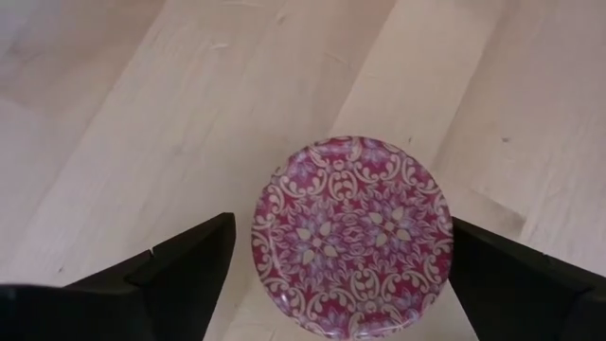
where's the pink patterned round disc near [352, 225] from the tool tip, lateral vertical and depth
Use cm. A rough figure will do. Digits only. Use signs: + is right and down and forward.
(0, -1, -2)
